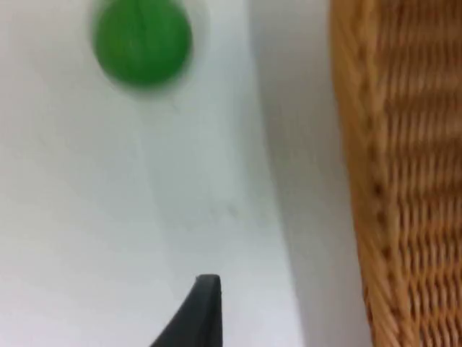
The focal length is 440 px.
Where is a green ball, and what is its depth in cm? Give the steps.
Pixel: (143, 43)
Edges: (92, 44), (191, 44)
Size in the image = 191 - 92 = 99 px
Actual size ≈ 4.6 cm
Depth = focal length · actual size / size in the image = 440 · 4.6 / 99 = 20.4 cm
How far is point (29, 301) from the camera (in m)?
0.216
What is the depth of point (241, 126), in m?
0.237
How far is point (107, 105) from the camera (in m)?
0.223
